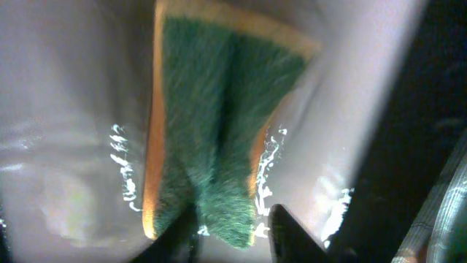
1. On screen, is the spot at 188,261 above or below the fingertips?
Below.
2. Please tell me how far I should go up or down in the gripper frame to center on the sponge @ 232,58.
Up by 5.6 cm.
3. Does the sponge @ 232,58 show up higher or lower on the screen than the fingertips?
Higher.
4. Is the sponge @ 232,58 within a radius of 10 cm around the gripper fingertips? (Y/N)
Y.
